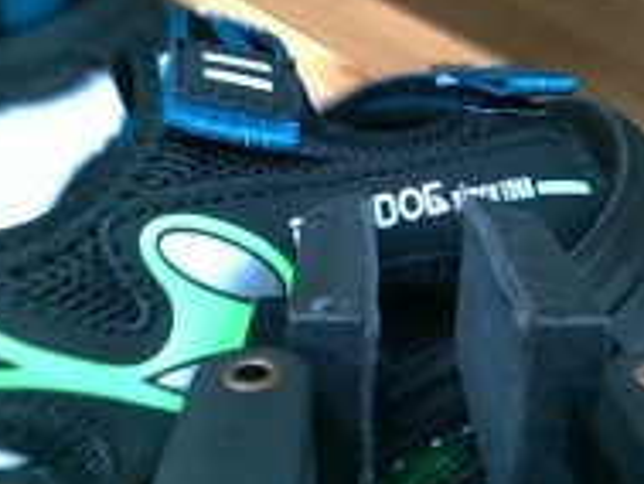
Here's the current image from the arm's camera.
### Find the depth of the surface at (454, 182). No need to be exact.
About 0.15 meters.

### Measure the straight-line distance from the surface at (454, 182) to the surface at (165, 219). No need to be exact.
About 0.06 meters.

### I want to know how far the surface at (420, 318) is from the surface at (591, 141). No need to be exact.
About 0.06 meters.

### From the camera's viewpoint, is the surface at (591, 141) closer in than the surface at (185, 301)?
No.

